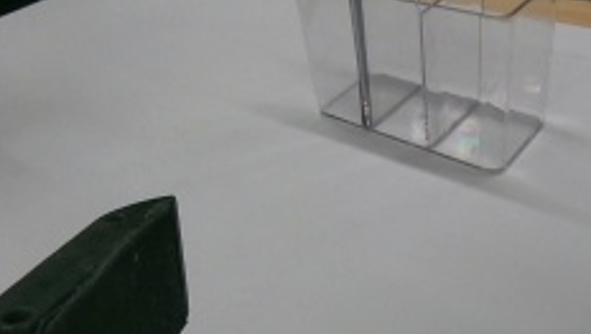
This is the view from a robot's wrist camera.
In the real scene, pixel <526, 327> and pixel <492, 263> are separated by 34 millimeters, point to point.
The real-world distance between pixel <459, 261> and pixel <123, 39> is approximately 376 millimeters.
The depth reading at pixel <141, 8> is 558 millimeters.
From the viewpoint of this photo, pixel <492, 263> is 228 millimeters away.
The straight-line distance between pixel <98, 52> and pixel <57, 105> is 85 millimeters.
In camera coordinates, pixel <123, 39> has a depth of 503 millimeters.
